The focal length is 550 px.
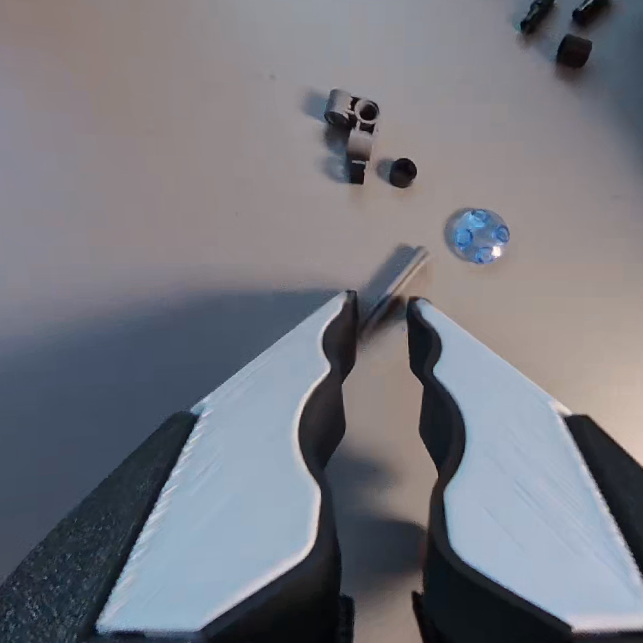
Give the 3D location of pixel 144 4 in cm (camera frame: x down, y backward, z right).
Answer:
(-8.8, -17.0, -4.7)

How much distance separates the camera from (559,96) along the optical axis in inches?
6.57

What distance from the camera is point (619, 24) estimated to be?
6.74 inches

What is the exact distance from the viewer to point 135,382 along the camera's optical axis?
15.2 centimetres

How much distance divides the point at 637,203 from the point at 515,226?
40mm

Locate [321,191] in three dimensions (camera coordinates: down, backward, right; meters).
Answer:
(-0.036, -0.161, 0.001)

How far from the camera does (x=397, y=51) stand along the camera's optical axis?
16.9 centimetres

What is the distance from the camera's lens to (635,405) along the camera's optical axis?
0.495 feet

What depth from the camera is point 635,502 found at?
72 millimetres

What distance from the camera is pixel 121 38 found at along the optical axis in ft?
0.551

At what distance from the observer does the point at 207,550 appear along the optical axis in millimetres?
72

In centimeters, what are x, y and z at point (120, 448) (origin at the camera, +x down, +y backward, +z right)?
(3.3, -14.9, -5.0)

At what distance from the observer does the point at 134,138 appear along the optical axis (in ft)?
0.535
